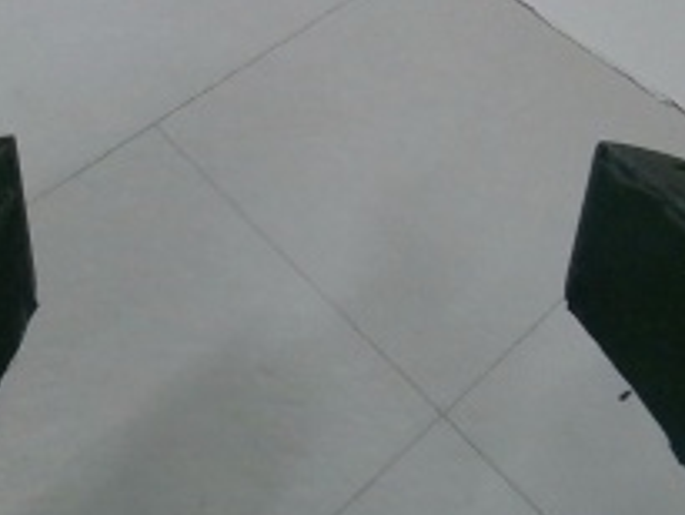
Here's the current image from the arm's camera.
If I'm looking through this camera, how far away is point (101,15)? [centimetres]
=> About 18.0 centimetres from the camera.
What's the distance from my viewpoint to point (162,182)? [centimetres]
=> Approximately 15.7 centimetres.
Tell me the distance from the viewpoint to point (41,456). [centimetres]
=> Roughly 12.4 centimetres.
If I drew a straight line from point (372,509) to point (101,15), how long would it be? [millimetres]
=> Around 136 millimetres.
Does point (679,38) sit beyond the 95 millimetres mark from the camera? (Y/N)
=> Y
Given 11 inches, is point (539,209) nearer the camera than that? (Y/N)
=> Y
